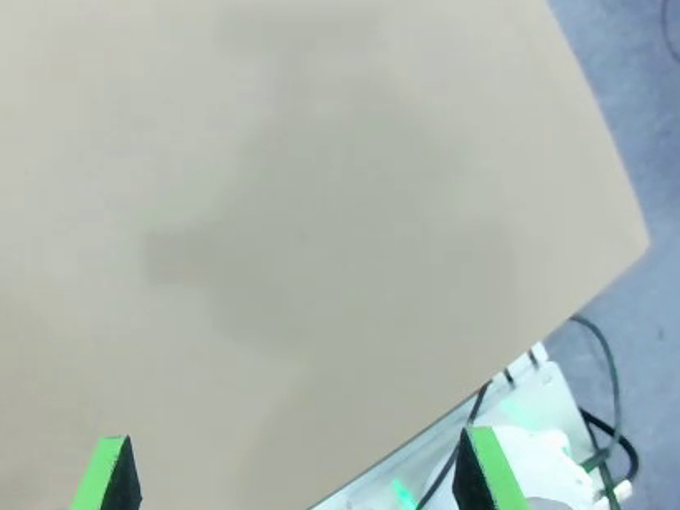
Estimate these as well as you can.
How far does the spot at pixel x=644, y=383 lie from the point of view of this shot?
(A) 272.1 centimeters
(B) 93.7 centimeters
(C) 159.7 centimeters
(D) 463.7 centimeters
(C) 159.7 centimeters

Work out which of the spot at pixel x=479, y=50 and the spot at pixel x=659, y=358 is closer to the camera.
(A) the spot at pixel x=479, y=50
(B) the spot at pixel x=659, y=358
(A) the spot at pixel x=479, y=50

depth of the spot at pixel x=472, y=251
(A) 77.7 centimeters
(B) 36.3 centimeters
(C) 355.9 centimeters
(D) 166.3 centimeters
(B) 36.3 centimeters

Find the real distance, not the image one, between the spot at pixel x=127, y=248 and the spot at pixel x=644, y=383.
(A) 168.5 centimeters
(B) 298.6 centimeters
(A) 168.5 centimeters

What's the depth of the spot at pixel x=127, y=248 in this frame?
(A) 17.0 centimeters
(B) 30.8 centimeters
(B) 30.8 centimeters

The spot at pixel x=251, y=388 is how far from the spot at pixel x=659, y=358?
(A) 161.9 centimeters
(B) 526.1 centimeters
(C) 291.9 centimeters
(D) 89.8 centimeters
(A) 161.9 centimeters

